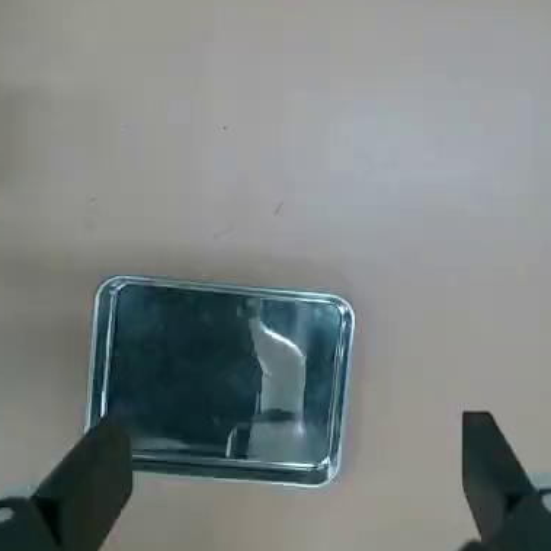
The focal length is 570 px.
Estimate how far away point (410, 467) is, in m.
0.604
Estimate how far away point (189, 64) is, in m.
0.580
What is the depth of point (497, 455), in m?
0.114
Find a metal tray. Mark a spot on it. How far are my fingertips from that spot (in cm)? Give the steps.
Where the fingertips would meet: pixel (301, 416), depth ≈ 15.6 cm
Metal tray: pixel (221, 375), depth ≈ 58.5 cm
Forward = object depth − fingertip depth = 58.5 − 15.6 = 42.9 cm
Right of the fingertips ≈ -10.6 cm
Down from the fingertips ≈ 10.8 cm
Total distance = √(forward² + right² + down²) = √(42.9² + (-10.6)² + 10.8²) = 45.5 cm
